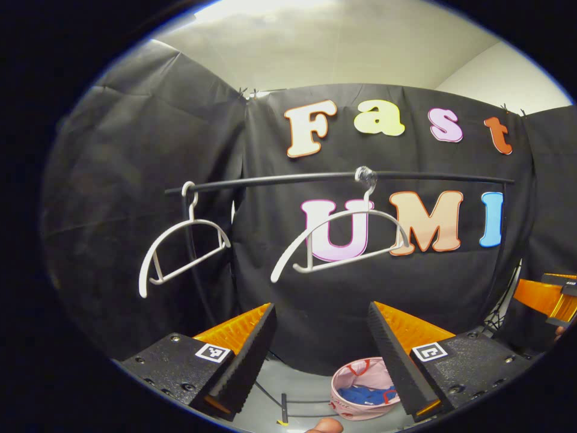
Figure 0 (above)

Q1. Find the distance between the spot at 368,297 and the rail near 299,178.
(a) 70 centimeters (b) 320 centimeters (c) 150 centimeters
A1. (a)

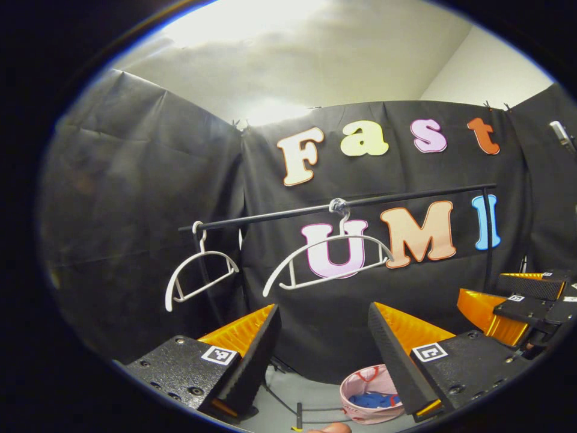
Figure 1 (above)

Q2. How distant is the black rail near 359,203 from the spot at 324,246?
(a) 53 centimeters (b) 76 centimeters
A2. (a)

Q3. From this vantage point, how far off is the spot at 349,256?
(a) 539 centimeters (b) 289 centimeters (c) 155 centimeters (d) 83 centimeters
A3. (d)

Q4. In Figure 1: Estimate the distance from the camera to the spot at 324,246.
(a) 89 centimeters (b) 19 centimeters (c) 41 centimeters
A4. (a)

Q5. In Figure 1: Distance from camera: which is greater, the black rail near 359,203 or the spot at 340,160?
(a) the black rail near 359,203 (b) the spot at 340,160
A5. (b)

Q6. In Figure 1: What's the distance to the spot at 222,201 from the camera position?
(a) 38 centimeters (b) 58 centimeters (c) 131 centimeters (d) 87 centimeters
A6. (d)

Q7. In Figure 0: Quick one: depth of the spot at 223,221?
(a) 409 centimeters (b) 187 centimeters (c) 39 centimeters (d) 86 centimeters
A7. (d)

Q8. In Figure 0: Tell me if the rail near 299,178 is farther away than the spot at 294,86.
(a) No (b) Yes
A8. (a)

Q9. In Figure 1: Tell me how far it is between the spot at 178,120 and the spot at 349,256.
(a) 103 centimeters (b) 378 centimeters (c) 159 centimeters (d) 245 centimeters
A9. (a)

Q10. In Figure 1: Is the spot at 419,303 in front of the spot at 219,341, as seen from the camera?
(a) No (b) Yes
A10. (a)

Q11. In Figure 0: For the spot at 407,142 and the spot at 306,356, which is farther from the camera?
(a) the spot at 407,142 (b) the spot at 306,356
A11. (b)

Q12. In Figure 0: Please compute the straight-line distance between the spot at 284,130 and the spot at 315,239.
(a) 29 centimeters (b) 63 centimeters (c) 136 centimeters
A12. (b)

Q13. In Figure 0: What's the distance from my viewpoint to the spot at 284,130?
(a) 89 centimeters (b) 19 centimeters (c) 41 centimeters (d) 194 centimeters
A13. (a)

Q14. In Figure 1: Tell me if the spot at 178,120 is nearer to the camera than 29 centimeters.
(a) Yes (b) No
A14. (b)

